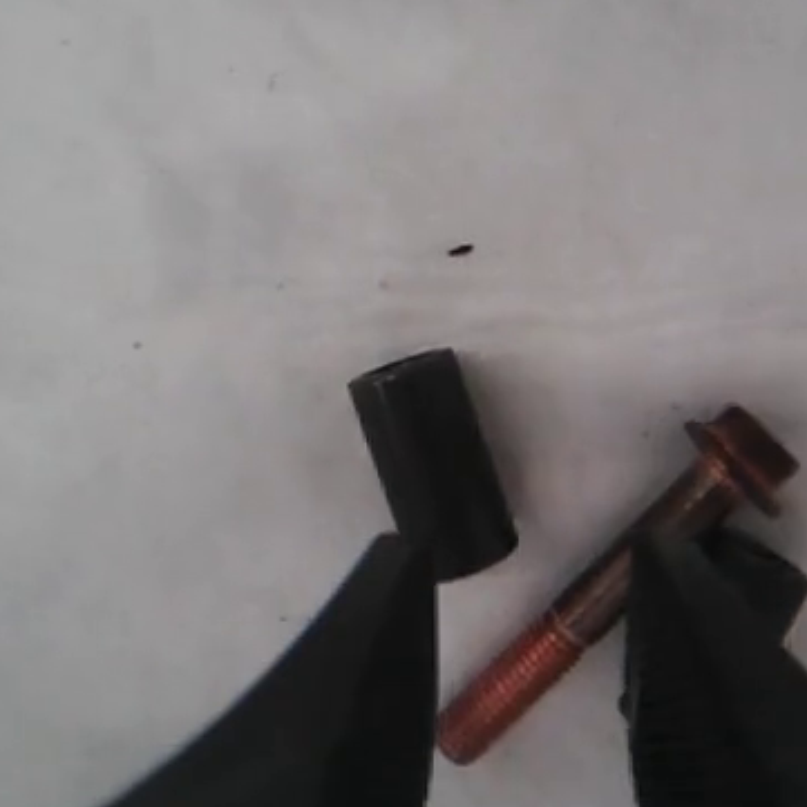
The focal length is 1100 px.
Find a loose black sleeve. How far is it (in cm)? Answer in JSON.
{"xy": [432, 459], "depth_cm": 16.0}
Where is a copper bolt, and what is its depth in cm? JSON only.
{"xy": [609, 584], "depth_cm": 17.1}
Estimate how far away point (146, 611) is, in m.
0.178
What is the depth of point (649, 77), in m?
0.179
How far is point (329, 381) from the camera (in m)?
0.178
